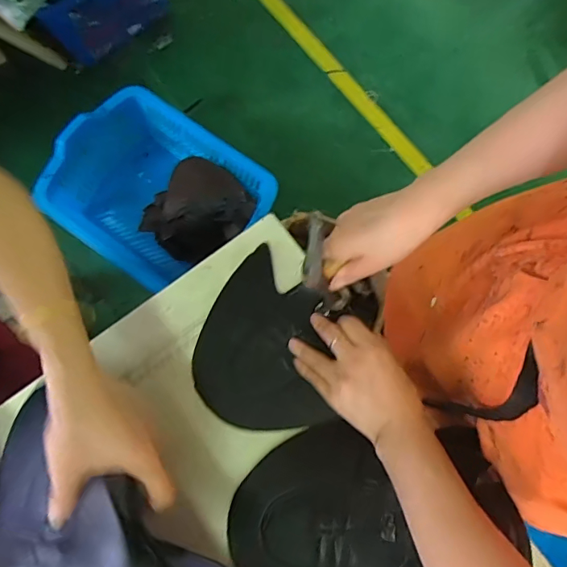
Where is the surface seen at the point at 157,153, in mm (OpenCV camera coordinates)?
(-348, -359, 1301)

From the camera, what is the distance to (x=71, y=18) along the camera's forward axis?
1.201 metres

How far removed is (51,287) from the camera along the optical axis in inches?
15.50

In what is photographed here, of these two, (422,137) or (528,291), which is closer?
(528,291)

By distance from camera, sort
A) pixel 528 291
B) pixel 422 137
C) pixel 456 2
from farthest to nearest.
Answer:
pixel 456 2
pixel 422 137
pixel 528 291

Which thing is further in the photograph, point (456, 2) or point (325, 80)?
point (456, 2)

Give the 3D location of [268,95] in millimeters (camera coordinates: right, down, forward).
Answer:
(-44, -556, 1392)

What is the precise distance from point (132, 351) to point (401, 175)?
42.16 inches

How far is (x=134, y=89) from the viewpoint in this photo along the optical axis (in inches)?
46.64

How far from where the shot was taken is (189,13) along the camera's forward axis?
1.407 metres

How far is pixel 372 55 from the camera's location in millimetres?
1402

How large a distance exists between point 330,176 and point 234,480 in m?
1.067

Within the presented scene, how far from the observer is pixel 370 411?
439mm

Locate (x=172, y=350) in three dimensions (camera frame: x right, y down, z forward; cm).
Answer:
(-12.2, 7.4, 51.8)

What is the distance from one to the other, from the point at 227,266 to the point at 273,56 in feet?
3.601

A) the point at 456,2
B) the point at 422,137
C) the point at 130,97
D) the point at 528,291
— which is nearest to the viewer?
the point at 528,291

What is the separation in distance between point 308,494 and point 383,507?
0.076m

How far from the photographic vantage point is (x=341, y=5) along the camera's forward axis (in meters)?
1.596

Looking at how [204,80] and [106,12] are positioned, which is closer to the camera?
[106,12]

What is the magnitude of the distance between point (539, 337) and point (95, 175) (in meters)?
1.167

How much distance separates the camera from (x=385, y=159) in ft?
4.503

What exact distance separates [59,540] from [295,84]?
1.318 m

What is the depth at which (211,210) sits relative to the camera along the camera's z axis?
1.155 m
